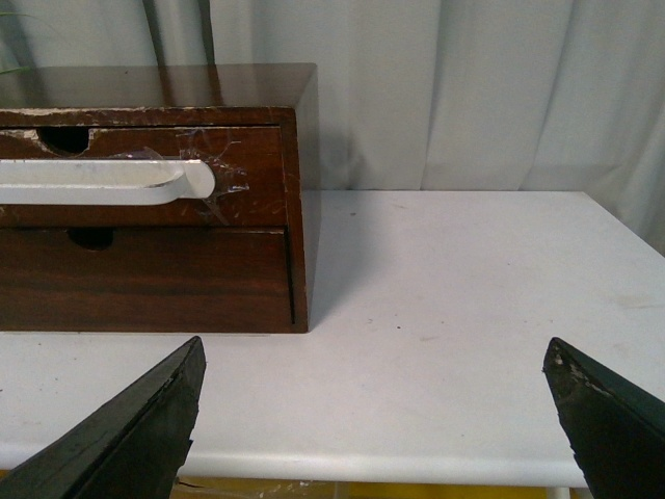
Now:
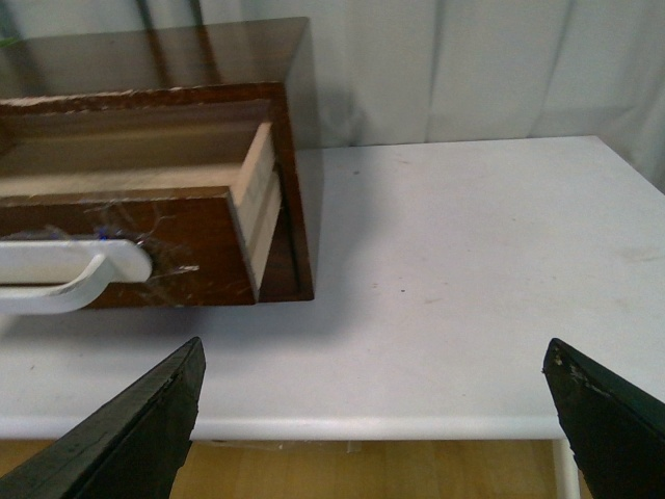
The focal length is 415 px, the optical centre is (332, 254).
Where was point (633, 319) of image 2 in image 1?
[632, 365]
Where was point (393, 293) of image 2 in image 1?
[388, 330]
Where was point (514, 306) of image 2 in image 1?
[512, 347]
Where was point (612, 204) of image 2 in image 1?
[603, 254]
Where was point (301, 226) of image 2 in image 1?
[300, 253]
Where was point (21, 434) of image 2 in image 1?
out of view
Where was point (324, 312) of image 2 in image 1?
[318, 345]
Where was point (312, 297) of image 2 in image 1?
[305, 330]
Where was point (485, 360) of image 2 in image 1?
[484, 400]
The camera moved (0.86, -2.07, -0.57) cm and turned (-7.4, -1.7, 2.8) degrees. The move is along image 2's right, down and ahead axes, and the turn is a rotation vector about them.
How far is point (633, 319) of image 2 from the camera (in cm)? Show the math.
Match in image 1: (632, 365)
Lens distortion: small
With the camera's turn undone = (632, 365) rotated by (7.4, 1.7, -2.8) degrees = (648, 296)
Parallax in y = 296 - 319 = -23 px
Pixels from centre = 296 - 254 = 42 px
Depth = (focal length × move down - pixels from centre × move ahead) / parallax = (415 × (-2.07) - 42 × (-0.57)) / (-23) = (-859.05 - (-23.94)) / (-23) = -835.11 / (-23) = 36.3 cm
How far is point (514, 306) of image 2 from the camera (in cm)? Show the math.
Match in image 1: (512, 347)
Lens distortion: small
With the camera's turn undone = (512, 347) rotated by (7.4, 1.7, -2.8) degrees = (526, 284)
Parallax in y = 284 - 306 = -22 px
Pixels from centre = 284 - 254 = 30 px
Depth = (focal length × move down - pixels from centre × move ahead) / parallax = (415 × (-2.07) - 30 × (-0.57)) / (-22) = (-859.05 - (-17.1)) / (-22) = -841.95 / (-22) = 38.3 cm
